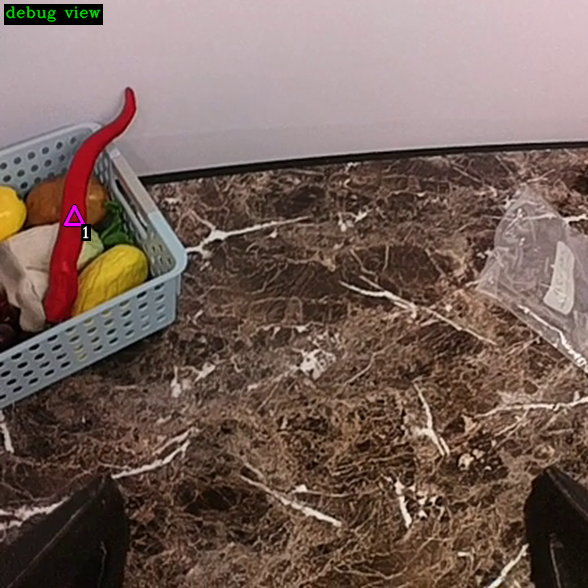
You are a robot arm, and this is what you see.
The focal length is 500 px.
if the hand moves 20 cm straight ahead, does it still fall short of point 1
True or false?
true
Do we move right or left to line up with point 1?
left
